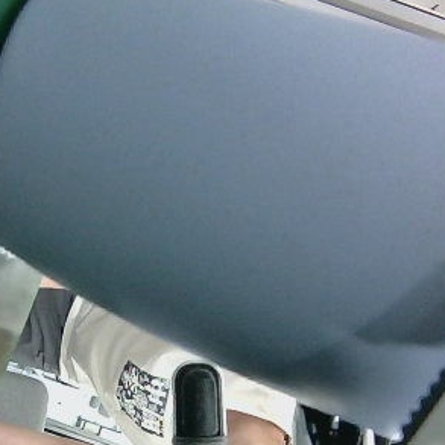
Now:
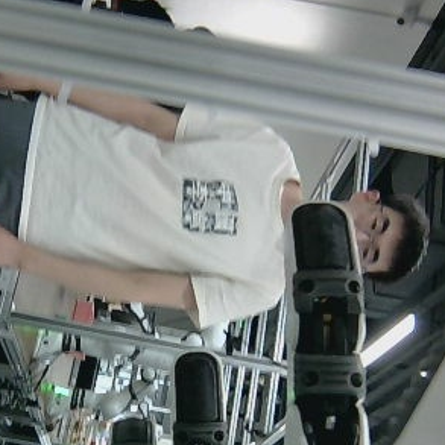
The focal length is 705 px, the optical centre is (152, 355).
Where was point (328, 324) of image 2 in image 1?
moved
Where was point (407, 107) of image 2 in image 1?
out of view
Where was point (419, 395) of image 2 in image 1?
on the gripper
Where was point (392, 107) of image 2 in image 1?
out of view
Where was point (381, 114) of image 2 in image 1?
out of view
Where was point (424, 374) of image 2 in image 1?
on the gripper
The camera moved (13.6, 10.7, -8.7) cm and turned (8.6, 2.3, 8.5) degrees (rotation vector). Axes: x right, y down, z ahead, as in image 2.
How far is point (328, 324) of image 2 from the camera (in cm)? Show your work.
In image 1: it moved, so can't triangulate
Depth ≈ 18.3 cm
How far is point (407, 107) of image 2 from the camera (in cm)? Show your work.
In image 1: out of view, so can't triangulate
Depth ≈ 58.8 cm
